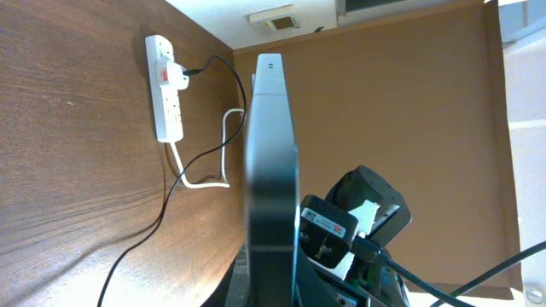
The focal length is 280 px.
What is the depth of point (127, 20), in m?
0.488
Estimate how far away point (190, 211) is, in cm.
63.0
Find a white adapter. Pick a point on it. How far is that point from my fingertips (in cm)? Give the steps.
Where the fingertips would meet: pixel (270, 251), depth ≈ 9.5 cm
White adapter: pixel (169, 81), depth ≈ 51.3 cm
Forward = object depth − fingertip depth = 51.3 − 9.5 = 41.8 cm
Right of the fingertips ≈ -19.3 cm
Down from the fingertips ≈ -16.8 cm
Straight-line distance = √(forward² + right² + down²) = √(41.8² + (-19.3)² + (-16.8)²) = 49.0 cm
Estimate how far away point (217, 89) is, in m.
0.820
